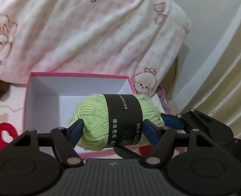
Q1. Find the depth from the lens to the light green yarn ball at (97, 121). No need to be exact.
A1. ~5 in

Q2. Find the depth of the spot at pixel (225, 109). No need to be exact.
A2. ~24 in

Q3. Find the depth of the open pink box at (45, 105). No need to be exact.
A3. ~13 in

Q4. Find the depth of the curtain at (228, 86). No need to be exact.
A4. ~24 in

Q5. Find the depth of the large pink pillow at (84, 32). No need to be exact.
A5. ~13 in

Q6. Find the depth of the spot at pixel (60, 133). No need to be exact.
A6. ~4 in

